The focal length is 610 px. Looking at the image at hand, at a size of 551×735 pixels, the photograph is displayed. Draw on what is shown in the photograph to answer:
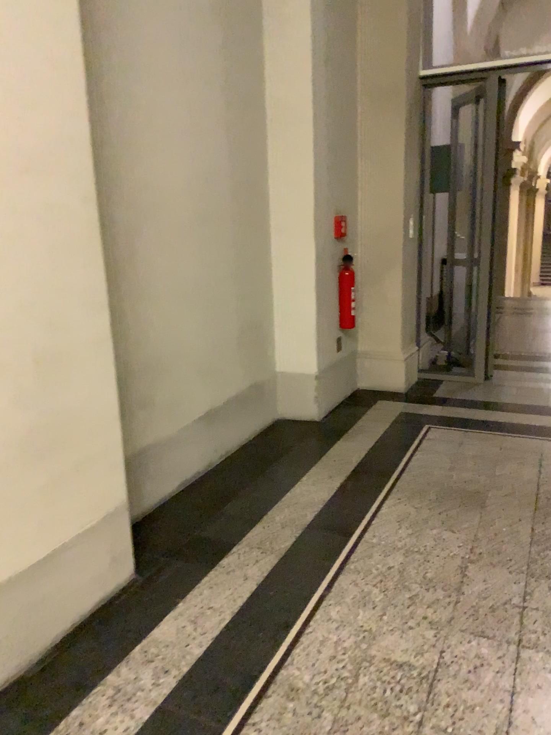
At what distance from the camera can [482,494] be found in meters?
2.74

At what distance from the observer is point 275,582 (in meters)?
2.12

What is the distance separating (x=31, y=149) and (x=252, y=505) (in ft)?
5.63

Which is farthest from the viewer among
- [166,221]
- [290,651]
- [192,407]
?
[192,407]

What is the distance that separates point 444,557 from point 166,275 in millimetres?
1632

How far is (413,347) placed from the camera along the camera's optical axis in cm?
445

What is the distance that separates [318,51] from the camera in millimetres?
3447

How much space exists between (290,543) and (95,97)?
1729mm

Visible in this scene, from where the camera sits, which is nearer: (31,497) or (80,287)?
(31,497)

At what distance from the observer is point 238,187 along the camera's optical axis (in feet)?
10.7

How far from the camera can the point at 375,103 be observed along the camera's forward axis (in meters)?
4.08

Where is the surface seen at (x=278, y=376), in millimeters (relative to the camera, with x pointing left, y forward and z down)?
(-26, 3812, 105)

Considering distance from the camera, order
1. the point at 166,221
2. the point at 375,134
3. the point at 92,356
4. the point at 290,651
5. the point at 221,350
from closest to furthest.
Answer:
1. the point at 290,651
2. the point at 92,356
3. the point at 166,221
4. the point at 221,350
5. the point at 375,134

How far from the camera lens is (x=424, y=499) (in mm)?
2711

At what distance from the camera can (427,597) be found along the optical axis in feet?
6.59

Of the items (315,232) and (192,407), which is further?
(315,232)

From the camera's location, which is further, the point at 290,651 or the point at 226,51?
the point at 226,51

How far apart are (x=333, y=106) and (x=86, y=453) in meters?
2.69

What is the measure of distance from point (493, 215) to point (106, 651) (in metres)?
3.91

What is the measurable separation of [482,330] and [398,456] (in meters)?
1.83

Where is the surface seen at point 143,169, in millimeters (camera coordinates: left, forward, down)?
(541, 2510, -786)

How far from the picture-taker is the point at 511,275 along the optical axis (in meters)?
4.39

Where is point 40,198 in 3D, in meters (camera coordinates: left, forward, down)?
(0.65, 1.69, -0.45)
